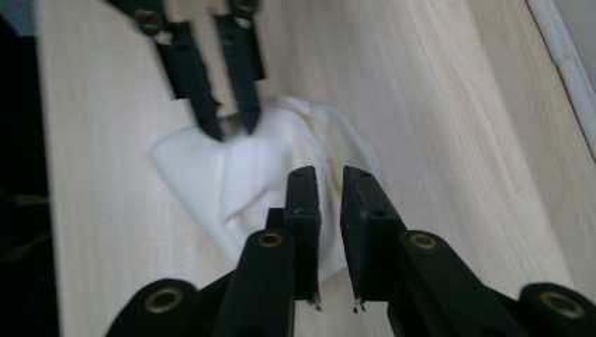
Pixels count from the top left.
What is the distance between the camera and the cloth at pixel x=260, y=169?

around 105 millimetres

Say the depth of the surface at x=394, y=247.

around 68 millimetres

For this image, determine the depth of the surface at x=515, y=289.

around 146 millimetres

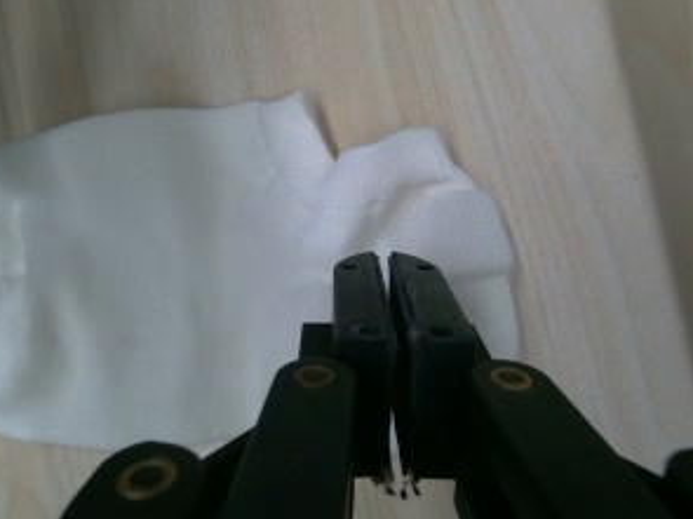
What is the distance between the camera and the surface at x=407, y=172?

around 128 millimetres

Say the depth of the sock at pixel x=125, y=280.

around 134 millimetres

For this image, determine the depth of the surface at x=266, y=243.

around 132 millimetres

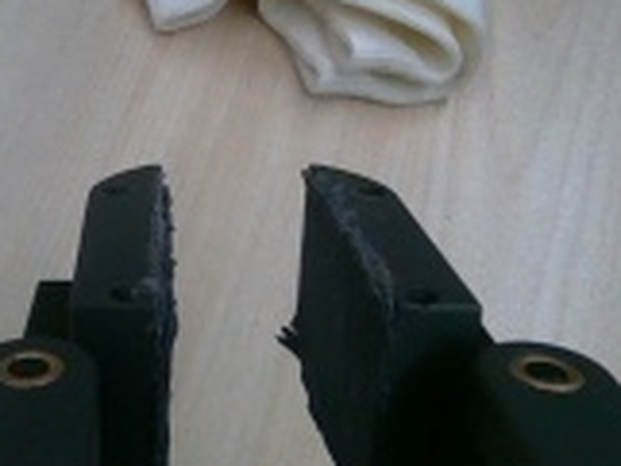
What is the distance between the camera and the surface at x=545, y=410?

around 71 millimetres

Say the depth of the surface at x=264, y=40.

around 191 millimetres

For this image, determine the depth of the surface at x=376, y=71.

around 189 millimetres

